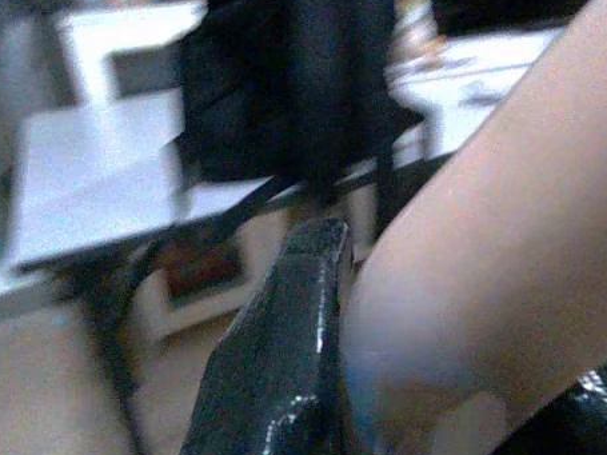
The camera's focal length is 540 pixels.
depth gap the spot at (106, 62) vs the spot at (331, 347):
96.1 centimeters
depth of the spot at (110, 50):
102.1 centimeters
depth reading for the spot at (143, 232):
56.8 centimeters
the spot at (110, 50) ↔ the spot at (106, 62) distance:
2.4 centimeters
distant one of the spot at (75, 70), the spot at (595, 236):
the spot at (75, 70)
depth of the spot at (384, 166):
55.2 centimeters
3D distance between the spot at (384, 166) and the spot at (143, 232):
25.6 centimeters
